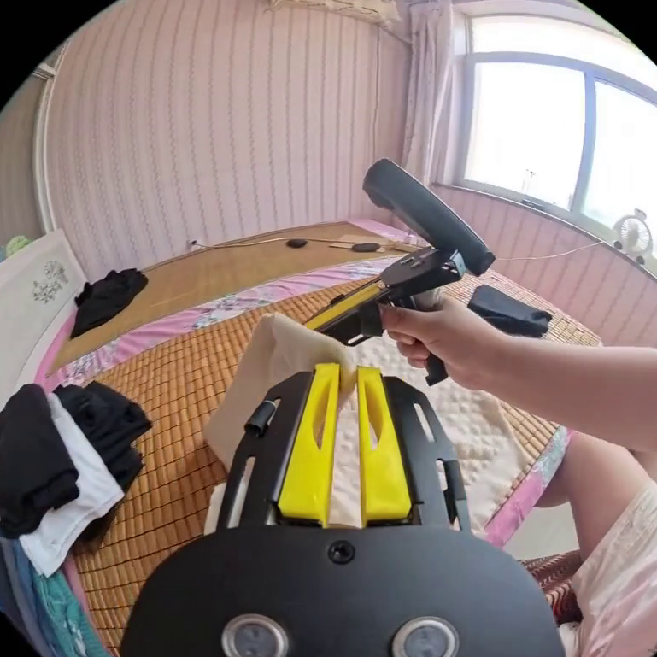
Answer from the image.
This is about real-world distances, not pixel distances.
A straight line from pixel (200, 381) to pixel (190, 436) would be 0.15 metres long.
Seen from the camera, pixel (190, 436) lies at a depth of 0.41 metres.
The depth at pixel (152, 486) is 0.32 metres.
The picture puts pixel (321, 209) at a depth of 1.83 metres.
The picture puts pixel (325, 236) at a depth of 1.50 metres.
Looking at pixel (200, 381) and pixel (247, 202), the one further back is pixel (247, 202).
